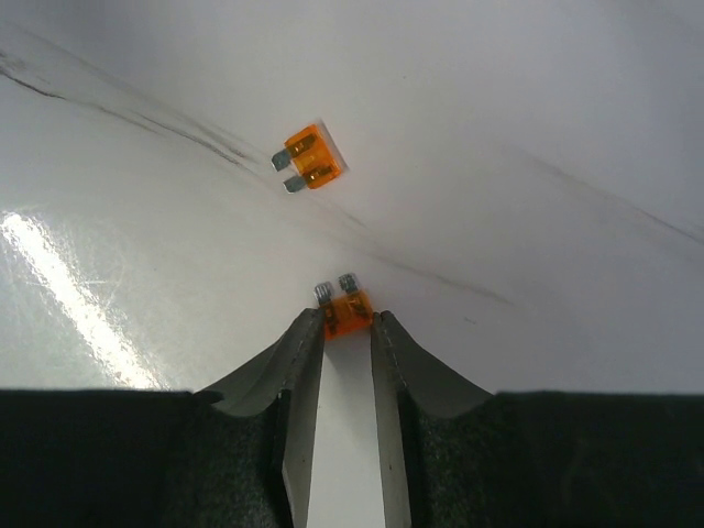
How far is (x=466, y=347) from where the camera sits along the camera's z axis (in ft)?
0.511

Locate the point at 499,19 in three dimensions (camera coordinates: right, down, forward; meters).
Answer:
(0.048, -0.082, 0.141)

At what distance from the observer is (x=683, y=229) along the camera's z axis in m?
0.152

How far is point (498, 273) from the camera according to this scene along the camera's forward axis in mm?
152

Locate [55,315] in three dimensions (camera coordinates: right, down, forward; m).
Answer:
(-0.105, 0.017, 0.150)

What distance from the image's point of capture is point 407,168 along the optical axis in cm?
14.7

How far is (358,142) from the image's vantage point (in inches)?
5.71

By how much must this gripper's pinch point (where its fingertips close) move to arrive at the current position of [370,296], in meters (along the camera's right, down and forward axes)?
(0.011, -0.008, 0.003)

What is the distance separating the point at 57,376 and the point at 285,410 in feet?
0.423

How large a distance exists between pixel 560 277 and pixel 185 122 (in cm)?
14.0

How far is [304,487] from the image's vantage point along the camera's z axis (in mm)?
94

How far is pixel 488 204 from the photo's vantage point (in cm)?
14.9

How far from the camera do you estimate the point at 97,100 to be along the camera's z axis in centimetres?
14.1

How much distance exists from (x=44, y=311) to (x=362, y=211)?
117mm

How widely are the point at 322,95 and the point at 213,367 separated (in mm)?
102

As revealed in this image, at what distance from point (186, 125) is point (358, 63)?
0.199 feet

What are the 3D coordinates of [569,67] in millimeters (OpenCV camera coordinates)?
(72, -67, 144)

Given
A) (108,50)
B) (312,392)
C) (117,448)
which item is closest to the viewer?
(117,448)

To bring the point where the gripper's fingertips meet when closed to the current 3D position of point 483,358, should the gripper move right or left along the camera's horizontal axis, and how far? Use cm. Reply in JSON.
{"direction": "right", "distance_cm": 5.2}

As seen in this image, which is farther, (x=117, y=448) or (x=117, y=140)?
(x=117, y=140)

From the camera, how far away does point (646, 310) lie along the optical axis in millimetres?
156

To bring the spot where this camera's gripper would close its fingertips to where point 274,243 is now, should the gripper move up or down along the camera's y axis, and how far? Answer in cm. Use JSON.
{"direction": "up", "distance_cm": 2.6}

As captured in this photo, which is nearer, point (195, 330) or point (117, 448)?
point (117, 448)

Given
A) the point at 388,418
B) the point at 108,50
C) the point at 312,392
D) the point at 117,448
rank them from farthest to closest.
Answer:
the point at 108,50 → the point at 312,392 → the point at 388,418 → the point at 117,448

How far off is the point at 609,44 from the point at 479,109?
0.159 feet

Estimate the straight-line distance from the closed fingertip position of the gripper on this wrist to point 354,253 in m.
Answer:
0.023

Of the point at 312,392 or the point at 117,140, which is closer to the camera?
the point at 312,392
